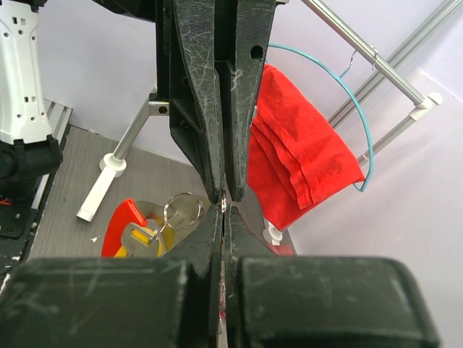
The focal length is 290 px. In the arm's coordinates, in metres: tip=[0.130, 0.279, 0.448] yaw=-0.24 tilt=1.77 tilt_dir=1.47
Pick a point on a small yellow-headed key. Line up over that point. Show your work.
Small yellow-headed key: at (150, 235)
Where the gripper would land: below the image
Offset right in the image: about -0.025 m
Offset up in the image: about -0.006 m, ignoring height (the point only appears above the landing spot because of the viewpoint)
Image right, in the arm's axes = (cos(yaw), sin(yaw)) = (cos(-0.24), sin(-0.24)) = (0.971, -0.238)
Image up, in the arm's axes = (-sin(yaw), cos(yaw)) = (0.238, 0.971)
Move = offset right * image right + offset up * image up = -0.025 * (0.971, -0.238) + (-0.006) * (0.238, 0.971) = (-0.026, 0.000) m
Goal = tip + move = (0.130, 0.279) + (-0.026, 0.000) = (0.104, 0.279) m
Distance to move = sqrt((-0.026)^2 + 0.000^2) = 0.026 m
Already lined up (within 0.02 m)? 0.026 >= 0.02, so no
